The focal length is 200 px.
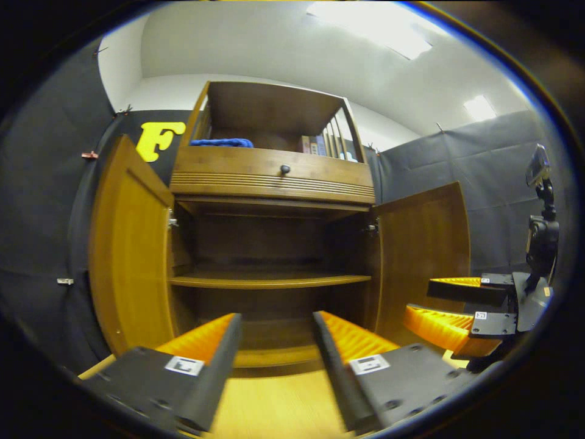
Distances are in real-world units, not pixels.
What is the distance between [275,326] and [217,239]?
483 millimetres

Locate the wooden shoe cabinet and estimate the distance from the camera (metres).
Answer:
(270,183), 0.476 metres

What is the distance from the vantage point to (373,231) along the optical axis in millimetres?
533

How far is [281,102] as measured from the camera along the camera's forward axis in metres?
0.729

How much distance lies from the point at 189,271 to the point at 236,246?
244 mm

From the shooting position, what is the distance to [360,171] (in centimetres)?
55.7

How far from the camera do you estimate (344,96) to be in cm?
177.1

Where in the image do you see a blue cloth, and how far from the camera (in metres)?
[221, 142], 0.510 metres

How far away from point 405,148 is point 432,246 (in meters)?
1.247

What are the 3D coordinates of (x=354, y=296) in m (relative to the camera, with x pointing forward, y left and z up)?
(0.590, -0.216, -0.290)

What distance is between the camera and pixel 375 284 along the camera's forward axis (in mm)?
497

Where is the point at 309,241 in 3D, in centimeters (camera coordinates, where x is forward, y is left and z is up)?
(85.0, -7.5, -10.8)

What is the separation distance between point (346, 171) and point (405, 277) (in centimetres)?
36.6

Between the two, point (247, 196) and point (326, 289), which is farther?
point (326, 289)

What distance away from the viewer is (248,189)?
1.498ft

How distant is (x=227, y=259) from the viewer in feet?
2.477

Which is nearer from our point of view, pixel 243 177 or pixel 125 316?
pixel 125 316

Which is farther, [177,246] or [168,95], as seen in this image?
[168,95]

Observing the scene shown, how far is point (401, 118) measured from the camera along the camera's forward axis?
1.941 meters
